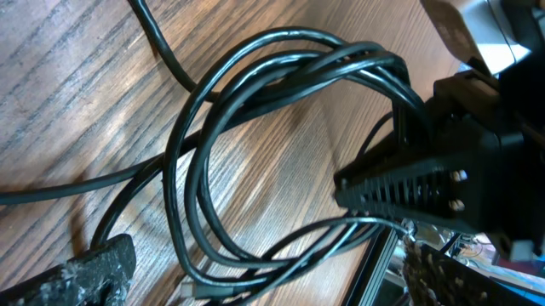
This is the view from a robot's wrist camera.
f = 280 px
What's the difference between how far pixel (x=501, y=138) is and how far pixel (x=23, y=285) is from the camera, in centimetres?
Depth difference is 5.8 centimetres.
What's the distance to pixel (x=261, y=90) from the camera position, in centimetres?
That's 10.1 centimetres.
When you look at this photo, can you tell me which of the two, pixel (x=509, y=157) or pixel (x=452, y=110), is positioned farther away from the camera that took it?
Pixel (x=452, y=110), it's more distant.
